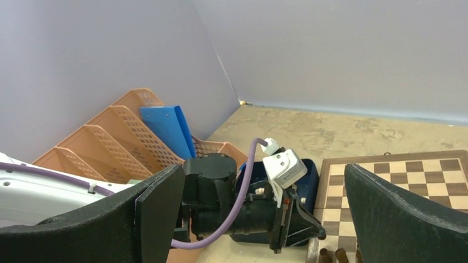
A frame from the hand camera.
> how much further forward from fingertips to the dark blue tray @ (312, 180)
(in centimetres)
21
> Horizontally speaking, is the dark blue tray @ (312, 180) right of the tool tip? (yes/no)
Yes
